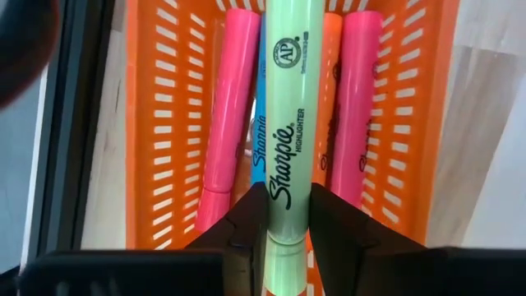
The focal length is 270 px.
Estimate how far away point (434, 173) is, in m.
0.09
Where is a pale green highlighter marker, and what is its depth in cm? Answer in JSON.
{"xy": [294, 16], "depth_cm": 7.4}
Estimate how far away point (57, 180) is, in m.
0.16
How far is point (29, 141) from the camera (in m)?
0.18
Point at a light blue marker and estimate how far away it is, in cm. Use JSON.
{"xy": [258, 132], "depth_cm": 12.4}
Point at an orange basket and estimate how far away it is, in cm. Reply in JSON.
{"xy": [176, 28], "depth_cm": 11.9}
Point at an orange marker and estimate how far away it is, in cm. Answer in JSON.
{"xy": [333, 20], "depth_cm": 12.2}
